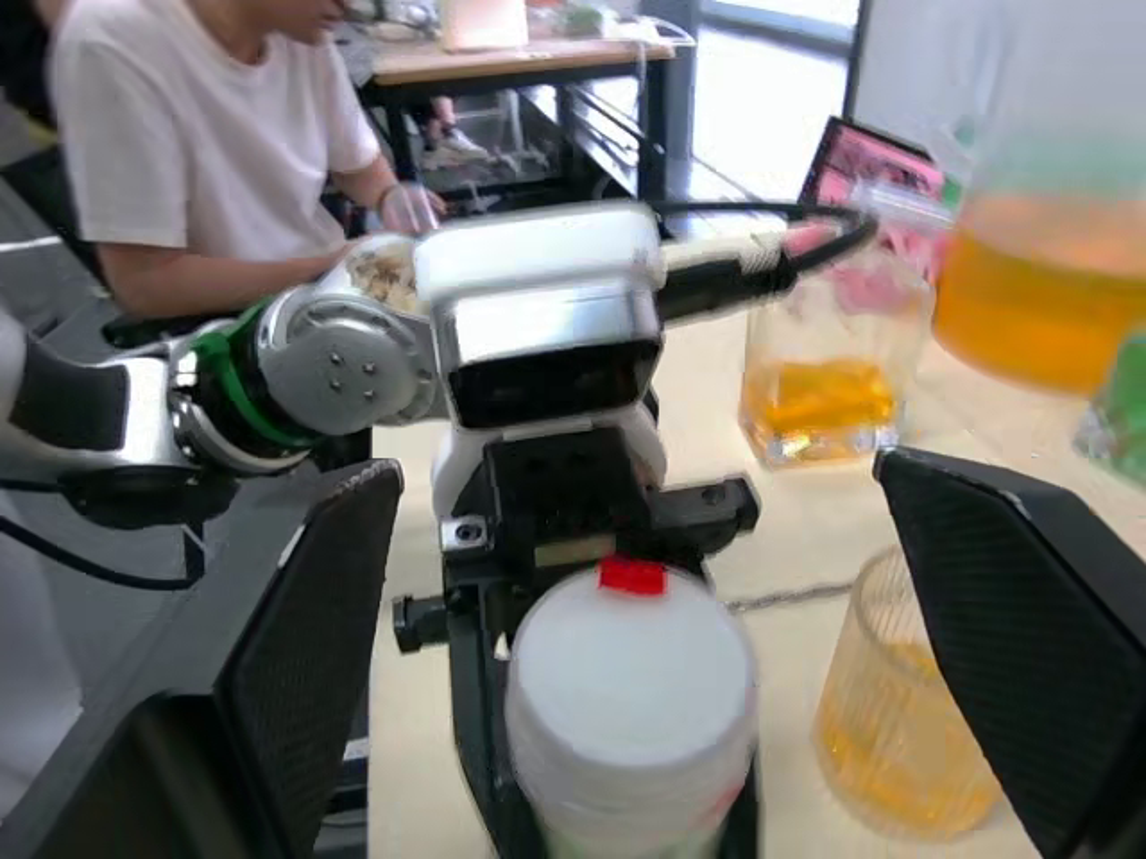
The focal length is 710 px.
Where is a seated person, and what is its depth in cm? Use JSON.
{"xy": [231, 126], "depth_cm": 84.1}
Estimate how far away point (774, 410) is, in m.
0.436
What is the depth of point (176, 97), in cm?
79.1
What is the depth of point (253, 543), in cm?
6.9
